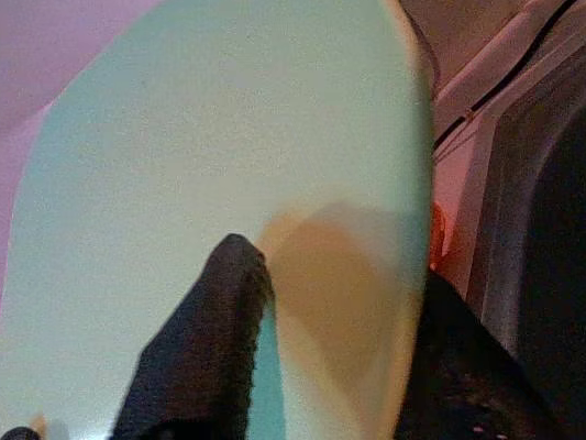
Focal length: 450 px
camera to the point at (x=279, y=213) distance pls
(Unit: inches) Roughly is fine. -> approx. 4 inches
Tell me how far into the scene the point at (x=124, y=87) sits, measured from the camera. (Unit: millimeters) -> approx. 181 millimeters
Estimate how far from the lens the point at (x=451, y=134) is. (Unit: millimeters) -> approx. 467 millimeters
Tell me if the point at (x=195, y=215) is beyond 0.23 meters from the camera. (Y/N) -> N
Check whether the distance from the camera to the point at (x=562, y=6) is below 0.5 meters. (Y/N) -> Y
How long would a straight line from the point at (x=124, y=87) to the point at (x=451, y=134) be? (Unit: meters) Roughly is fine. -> approx. 0.37 meters
